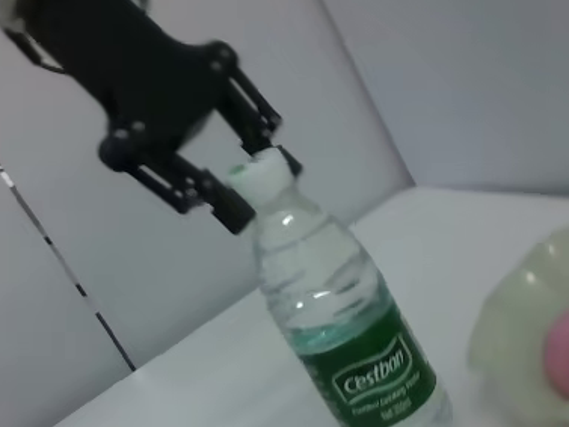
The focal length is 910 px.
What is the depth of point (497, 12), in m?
0.694
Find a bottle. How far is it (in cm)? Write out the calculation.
Pixel: (334, 308)
Endpoints: (292, 346), (387, 287)
Span in pixels = √((387 - 292)² + (346 - 287)²) = 112 px
Physical span ≈ 5.8 cm
Distance from the camera = focal length · physical span / span in pixels = 910 · 5.8 / 112 = 47.1 cm
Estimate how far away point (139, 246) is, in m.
0.904
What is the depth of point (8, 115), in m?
0.833
